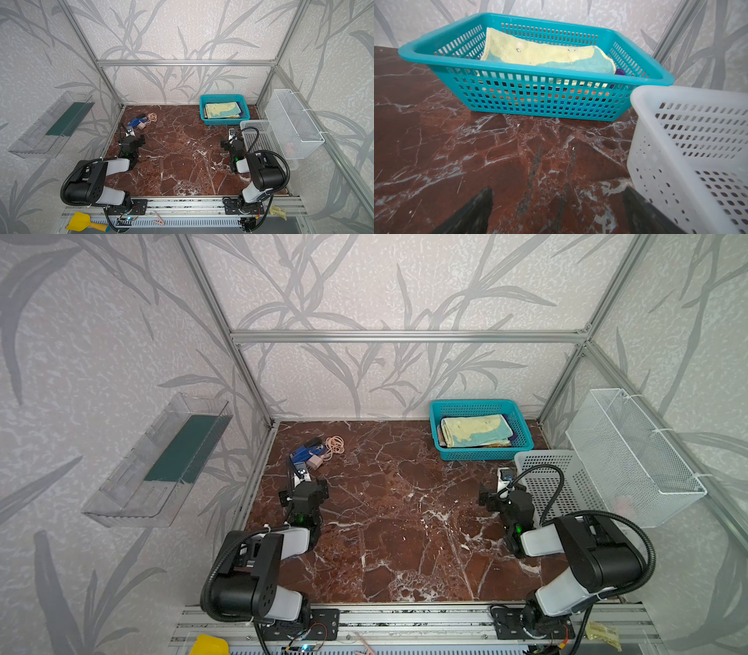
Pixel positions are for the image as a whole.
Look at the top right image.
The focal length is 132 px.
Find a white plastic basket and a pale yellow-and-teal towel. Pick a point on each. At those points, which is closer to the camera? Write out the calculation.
White plastic basket: pixel (689, 151), depth ≈ 19.4 cm
Pale yellow-and-teal towel: pixel (546, 54), depth ≈ 28.5 cm
Compare the depths: 19.4 < 28.5
Answer: white plastic basket
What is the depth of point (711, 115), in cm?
16.6
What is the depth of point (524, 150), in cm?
20.0
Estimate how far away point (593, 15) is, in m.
0.362
